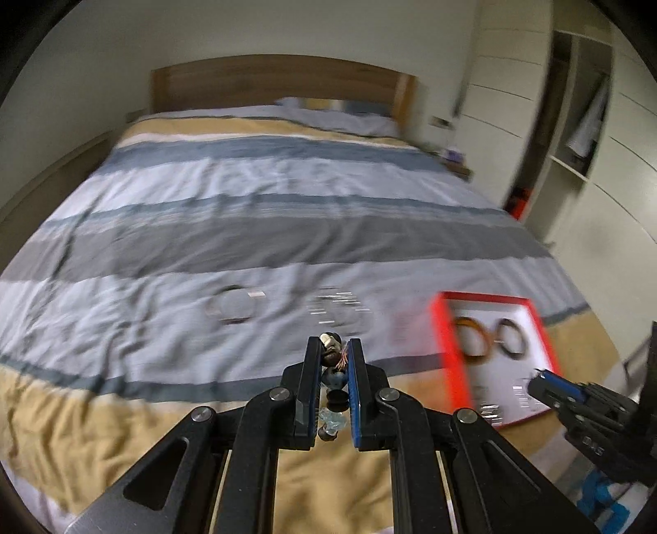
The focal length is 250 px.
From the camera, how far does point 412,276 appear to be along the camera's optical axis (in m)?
0.417

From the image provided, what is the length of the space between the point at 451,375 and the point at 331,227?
343 mm

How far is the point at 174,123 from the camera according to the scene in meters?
0.950

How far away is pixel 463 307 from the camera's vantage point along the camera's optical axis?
0.368 meters

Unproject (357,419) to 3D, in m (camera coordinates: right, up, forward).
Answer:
(0.007, -0.041, 0.066)

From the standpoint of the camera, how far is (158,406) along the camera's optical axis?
200 mm

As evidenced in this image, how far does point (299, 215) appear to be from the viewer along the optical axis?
51.2cm

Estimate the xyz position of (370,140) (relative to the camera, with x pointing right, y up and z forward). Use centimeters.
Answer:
(20.3, 77.8, 125.2)

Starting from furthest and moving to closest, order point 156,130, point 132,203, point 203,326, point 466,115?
point 466,115 → point 156,130 → point 132,203 → point 203,326

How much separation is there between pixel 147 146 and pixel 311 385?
1.301m

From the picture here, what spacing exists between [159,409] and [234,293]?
0.620 feet

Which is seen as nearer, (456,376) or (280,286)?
(456,376)

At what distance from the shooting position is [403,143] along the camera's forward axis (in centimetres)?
130.5

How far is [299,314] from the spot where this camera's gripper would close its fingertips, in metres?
0.202

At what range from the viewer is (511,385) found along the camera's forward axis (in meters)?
0.283

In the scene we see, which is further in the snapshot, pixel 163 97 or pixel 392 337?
pixel 163 97

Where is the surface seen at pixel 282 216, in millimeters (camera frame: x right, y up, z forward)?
(-105, 128, 497)

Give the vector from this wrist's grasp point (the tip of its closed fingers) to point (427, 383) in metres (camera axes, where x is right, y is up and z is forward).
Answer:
(0.115, -0.092, 0.147)

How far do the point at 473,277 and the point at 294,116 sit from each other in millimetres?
1293

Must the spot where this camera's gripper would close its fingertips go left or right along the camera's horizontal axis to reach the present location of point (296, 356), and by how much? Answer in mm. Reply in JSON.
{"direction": "left", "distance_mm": 43}

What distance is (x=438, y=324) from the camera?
13.08 inches

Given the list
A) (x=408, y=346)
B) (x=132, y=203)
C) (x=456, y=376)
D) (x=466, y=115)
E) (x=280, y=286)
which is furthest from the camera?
(x=466, y=115)

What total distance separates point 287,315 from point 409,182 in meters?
0.670

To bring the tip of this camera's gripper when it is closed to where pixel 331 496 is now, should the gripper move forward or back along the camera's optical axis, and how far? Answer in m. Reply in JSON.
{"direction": "forward", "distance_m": 0.033}

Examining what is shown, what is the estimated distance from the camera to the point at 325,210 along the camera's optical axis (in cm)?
54.5

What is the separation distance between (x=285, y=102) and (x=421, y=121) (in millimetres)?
1068
